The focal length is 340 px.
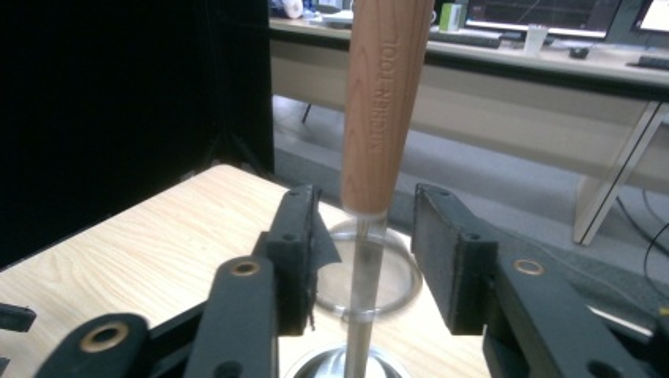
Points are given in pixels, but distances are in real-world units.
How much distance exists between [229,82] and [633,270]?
210.9 centimetres

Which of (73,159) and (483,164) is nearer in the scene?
(73,159)

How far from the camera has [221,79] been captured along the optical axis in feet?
4.420

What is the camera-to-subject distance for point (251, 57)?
5.118 feet

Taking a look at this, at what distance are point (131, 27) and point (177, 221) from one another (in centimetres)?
87.6

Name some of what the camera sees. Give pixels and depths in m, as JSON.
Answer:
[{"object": "wooden handle", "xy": [382, 101], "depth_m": 0.087}]

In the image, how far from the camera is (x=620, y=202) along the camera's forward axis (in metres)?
2.206

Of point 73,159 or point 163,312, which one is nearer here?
point 163,312

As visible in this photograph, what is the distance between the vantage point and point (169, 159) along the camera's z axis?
136.0cm

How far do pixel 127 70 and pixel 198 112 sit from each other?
1.039 feet

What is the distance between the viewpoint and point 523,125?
1631 millimetres

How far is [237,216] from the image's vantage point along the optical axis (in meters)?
0.593

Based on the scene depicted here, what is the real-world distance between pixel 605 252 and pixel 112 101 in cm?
233.4

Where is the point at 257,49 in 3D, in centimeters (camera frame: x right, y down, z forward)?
(-34.7, -63.7, 156.3)

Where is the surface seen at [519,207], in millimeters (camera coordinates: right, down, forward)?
(1155, 115, 2122)

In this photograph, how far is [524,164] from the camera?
8.564 ft

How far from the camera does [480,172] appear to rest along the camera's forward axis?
2475 mm

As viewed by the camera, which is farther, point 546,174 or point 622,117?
point 546,174
